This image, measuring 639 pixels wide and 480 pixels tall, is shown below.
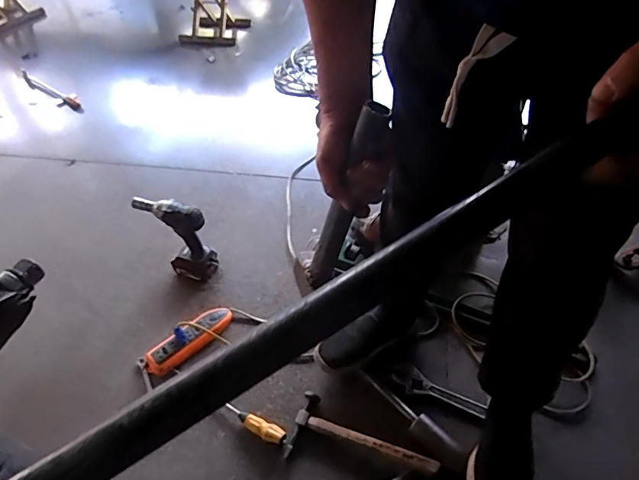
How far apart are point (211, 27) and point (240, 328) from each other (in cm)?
188.0

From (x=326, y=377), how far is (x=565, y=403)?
523 millimetres

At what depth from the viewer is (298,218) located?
1.422m

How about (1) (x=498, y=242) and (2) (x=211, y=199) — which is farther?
(2) (x=211, y=199)

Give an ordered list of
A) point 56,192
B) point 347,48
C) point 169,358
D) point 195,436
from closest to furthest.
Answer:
point 347,48 → point 195,436 → point 169,358 → point 56,192

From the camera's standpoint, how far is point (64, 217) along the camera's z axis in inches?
59.77

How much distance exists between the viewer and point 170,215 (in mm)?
1120

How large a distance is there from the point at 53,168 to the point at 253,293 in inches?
39.24

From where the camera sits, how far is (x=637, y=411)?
1202mm

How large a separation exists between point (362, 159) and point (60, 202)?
4.665 ft

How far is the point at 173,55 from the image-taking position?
7.801 ft

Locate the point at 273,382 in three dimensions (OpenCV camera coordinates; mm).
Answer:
(-107, 333, 1052)

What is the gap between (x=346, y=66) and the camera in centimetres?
50.4

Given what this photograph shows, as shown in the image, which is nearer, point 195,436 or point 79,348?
point 195,436

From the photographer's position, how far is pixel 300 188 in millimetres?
1516

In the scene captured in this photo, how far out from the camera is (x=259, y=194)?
4.899 feet

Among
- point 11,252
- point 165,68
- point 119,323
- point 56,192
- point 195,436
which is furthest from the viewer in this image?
point 165,68

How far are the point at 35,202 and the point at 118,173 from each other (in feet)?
0.946

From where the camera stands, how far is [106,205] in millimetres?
1555

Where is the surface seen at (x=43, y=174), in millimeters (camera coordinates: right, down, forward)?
(-1006, -238, 1637)

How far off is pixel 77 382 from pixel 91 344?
102 mm

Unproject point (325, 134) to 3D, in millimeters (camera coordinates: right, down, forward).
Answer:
(7, -123, 520)

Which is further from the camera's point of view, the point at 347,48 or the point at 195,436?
the point at 195,436
